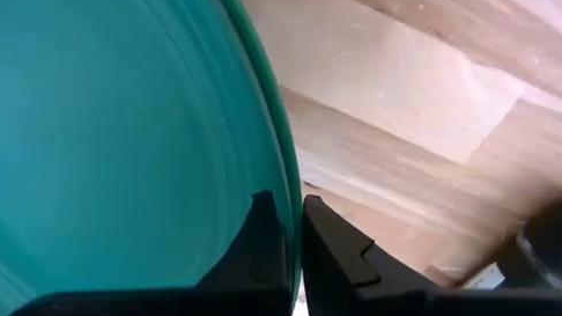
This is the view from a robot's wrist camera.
camera range to the point at <198, 229> ... 145 mm.
the point at <340, 171> distance from viewpoint ... 196 mm.
the point at <396, 155> distance to camera ... 189 mm.
which nearer the point at <405, 98> or the point at <208, 126> ... The point at <208, 126>.
the point at <71, 49> observed depth ... 133 mm.
estimated depth of the point at <431, 132> ... 181 mm.
3D dist the point at <208, 126> to the point at <431, 132> ... 111 mm.
the point at <405, 98> / the point at <396, 155> distance ... 30 mm.
